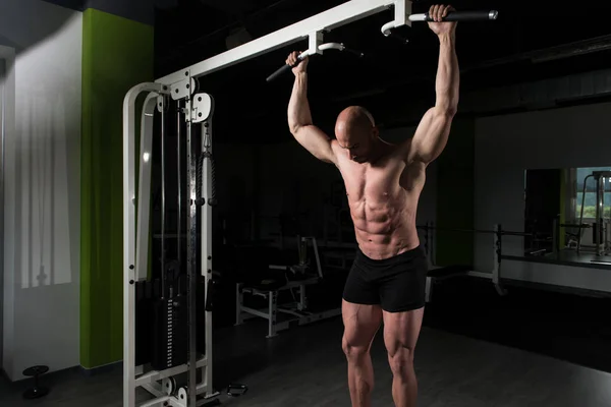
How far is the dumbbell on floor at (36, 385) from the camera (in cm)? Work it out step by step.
Opposite edges: (35, 365), (35, 398)
True span ≈ 18.7 cm
Span in the image = 398 - 365 = 33 px
Focal length ≈ 470 px
Distance = focal length · true span / span in the image = 470 · 18.7 / 33 = 266.3 cm
